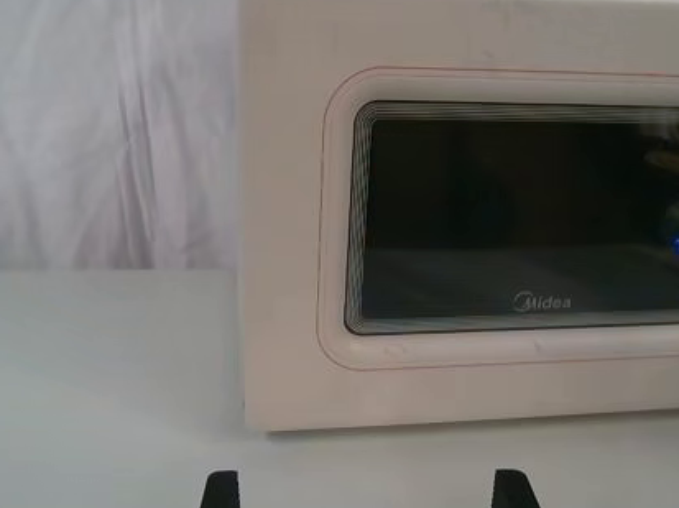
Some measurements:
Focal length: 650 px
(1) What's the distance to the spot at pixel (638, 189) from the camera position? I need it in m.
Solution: The depth is 0.355m.
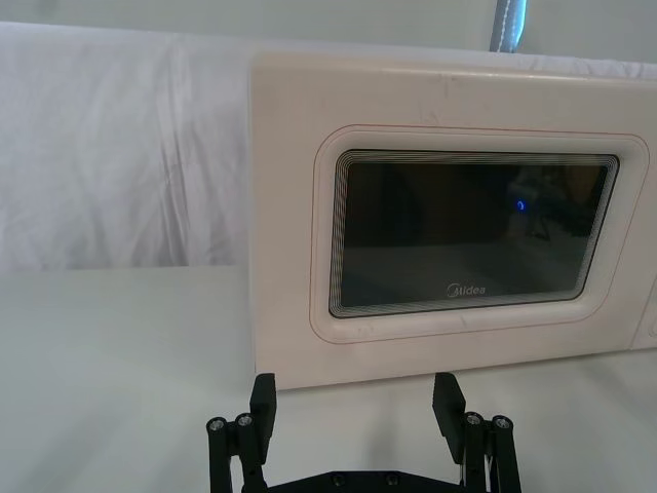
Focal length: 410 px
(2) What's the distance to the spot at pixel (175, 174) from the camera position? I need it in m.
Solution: The depth is 0.589m.
